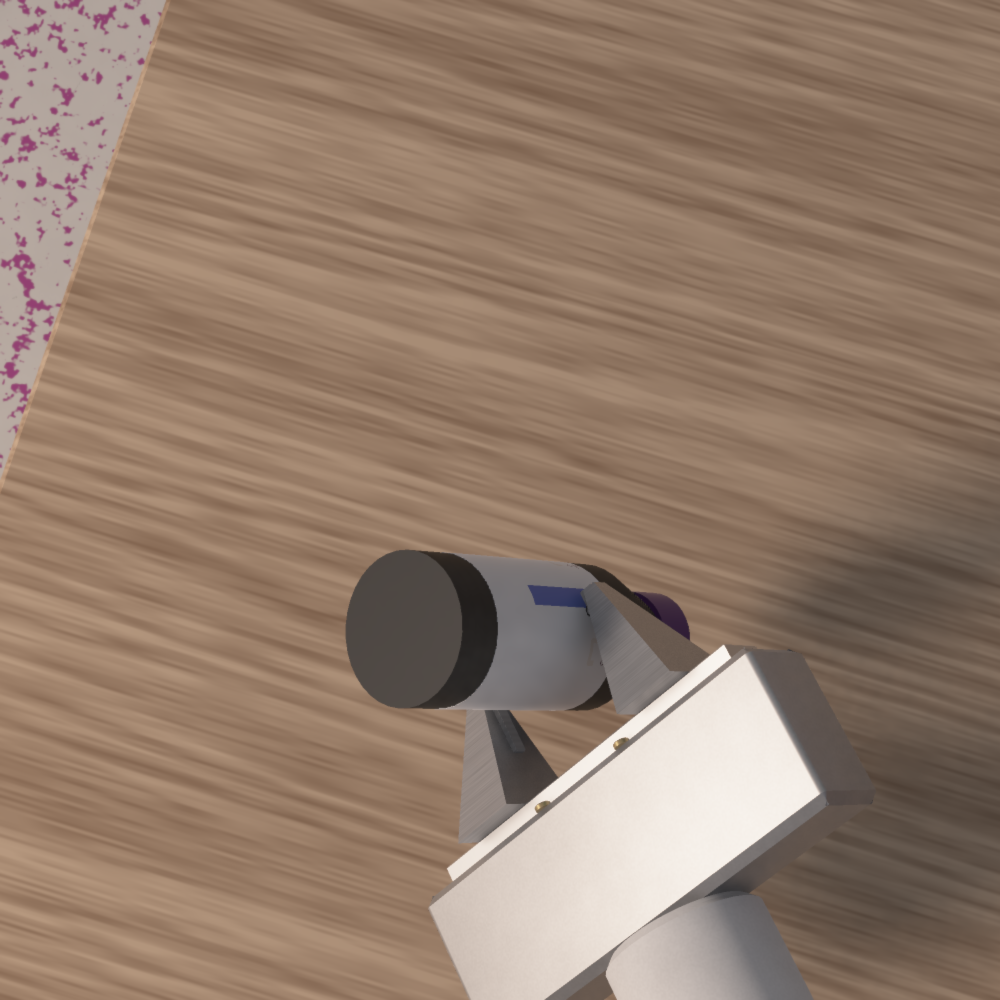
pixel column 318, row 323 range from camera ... 86.7 cm.
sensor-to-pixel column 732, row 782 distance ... 70.0 cm.
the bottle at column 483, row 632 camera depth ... 71.5 cm.
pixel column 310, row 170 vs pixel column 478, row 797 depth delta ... 11.8 cm.
